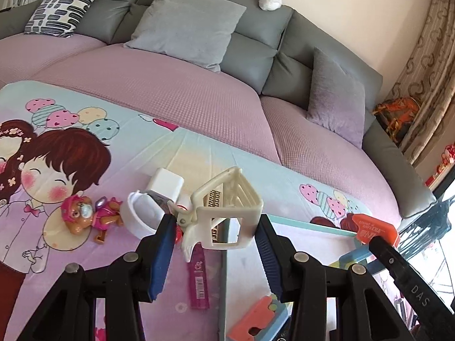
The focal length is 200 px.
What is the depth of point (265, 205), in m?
0.328
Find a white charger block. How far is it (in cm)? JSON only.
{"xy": [164, 187], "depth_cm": 25.1}
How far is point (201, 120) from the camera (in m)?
0.461
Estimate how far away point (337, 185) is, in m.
0.534
